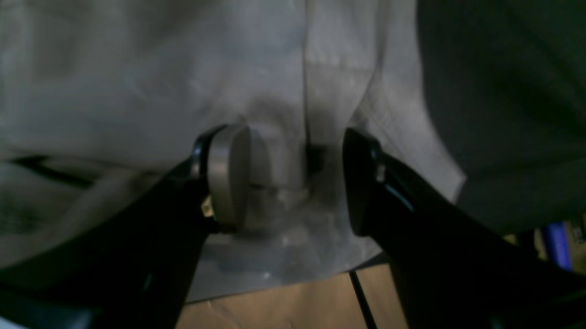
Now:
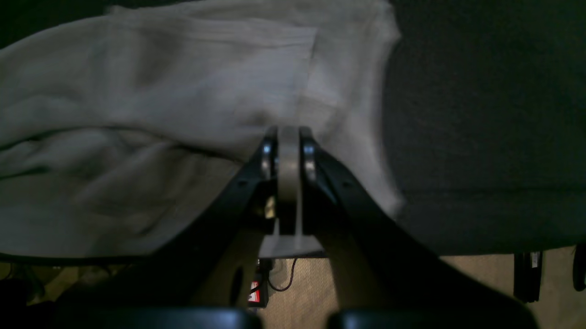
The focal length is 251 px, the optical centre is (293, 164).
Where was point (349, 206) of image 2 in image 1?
on the gripper
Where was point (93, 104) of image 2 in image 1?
out of view
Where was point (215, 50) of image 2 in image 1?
out of view
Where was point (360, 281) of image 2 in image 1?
on the gripper
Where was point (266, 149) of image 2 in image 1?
on the gripper
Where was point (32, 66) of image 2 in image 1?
out of view
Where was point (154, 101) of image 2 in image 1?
out of view
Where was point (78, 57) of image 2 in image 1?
out of view
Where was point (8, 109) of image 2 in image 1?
out of view
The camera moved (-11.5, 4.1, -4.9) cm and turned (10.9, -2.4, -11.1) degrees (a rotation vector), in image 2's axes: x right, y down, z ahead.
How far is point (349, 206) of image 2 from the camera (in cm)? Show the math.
In image 1: it moves with the camera, so can't triangulate
Estimated depth ≈ 7.1 cm
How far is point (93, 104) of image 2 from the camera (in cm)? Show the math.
In image 1: out of view, so can't triangulate
Estimated depth ≈ 19.0 cm
